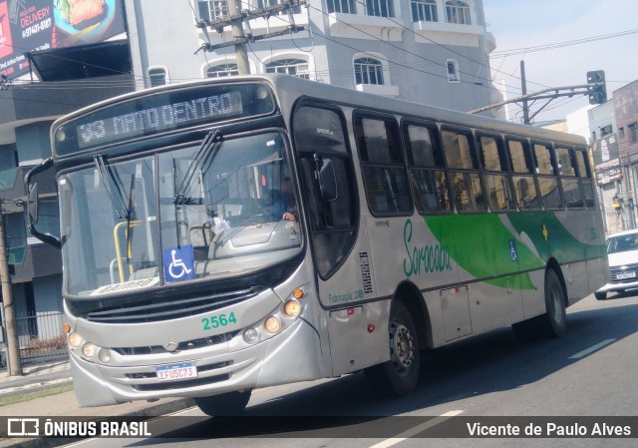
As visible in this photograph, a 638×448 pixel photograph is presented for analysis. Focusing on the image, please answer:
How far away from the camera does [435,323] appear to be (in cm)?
1111

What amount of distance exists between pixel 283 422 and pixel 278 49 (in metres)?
33.0

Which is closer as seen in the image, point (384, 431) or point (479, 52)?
point (384, 431)

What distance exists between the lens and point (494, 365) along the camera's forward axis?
13133mm

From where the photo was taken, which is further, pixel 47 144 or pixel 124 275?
pixel 47 144

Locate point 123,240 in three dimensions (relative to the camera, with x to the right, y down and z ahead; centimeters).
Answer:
(-197, 17, 912)

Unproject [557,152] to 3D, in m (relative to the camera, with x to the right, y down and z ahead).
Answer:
(4.49, -1.35, 17.09)

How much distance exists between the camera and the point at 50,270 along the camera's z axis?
39.8 metres

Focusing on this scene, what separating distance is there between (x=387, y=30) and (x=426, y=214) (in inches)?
1366

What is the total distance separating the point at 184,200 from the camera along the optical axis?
8875 mm

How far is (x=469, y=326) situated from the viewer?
475 inches

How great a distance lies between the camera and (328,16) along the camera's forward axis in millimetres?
42250

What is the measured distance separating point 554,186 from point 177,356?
986 cm

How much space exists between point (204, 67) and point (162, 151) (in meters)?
32.7

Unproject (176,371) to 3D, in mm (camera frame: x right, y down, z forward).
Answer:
(-1361, 1414, 8703)

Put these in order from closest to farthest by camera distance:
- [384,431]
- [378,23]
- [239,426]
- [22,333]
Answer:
[384,431] → [239,426] → [22,333] → [378,23]

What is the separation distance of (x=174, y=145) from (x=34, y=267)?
32.4 metres

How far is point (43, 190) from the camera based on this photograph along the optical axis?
38.2 metres

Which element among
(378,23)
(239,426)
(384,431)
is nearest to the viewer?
(384,431)

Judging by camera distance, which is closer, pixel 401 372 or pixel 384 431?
pixel 384 431

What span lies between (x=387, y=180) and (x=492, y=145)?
3974 mm

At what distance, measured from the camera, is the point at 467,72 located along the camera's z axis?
1930 inches

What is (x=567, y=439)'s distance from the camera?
305 inches
